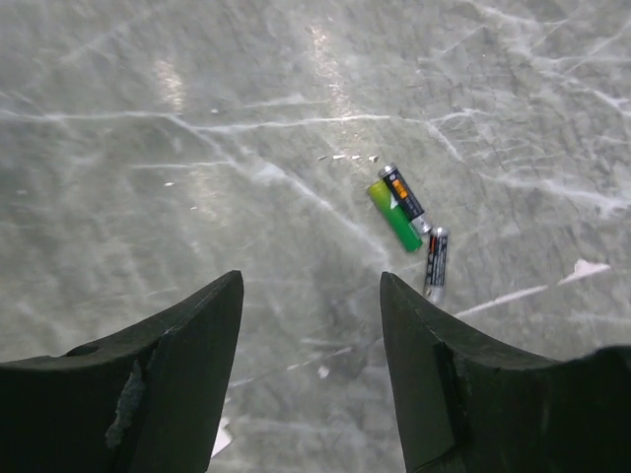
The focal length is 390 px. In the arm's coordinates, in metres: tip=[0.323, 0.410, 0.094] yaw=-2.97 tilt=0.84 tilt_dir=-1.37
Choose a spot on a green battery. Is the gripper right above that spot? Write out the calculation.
Green battery: pixel (385, 201)
Going straight down, the gripper lands at: (319, 261)
Error right in the image ≈ 0.036 m
Error up in the image ≈ 0.034 m
Image right, in the arm's axes = (cos(yaw), sin(yaw)) = (cos(-2.97), sin(-2.97)) = (-0.985, -0.171)
Image up, in the arm's axes = (-sin(yaw), cos(yaw)) = (0.171, -0.985)
Move = error right × image right + error up × image up = 0.036 × (-0.985, -0.171) + 0.034 × (0.171, -0.985) = (-0.030, -0.040) m
Target = tip + move = (0.323, 0.410) + (-0.030, -0.040) = (0.293, 0.370) m
Length of the move = √((-0.030)² + (-0.040)²) = 0.050 m
Lined up (within 0.02 m)? 0.050 ≥ 0.02, so no
